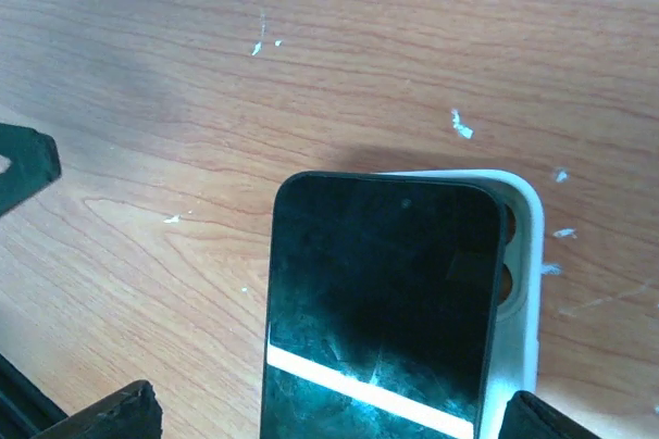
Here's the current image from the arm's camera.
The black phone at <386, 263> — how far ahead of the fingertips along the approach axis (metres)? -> Something like 0.041 m.
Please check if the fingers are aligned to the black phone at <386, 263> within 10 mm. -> No
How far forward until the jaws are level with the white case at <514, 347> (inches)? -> 1.3 in from the fingertips.
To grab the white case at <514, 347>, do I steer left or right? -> The white case at <514, 347>? right.
